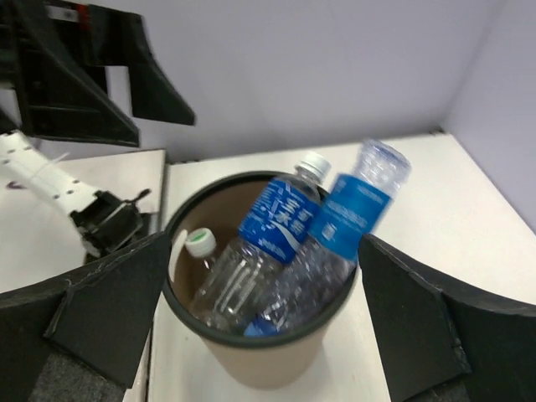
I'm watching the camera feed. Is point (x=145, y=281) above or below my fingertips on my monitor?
Below.

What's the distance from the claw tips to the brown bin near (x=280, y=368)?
0.265 m.

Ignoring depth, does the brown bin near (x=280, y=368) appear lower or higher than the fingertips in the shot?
Lower.

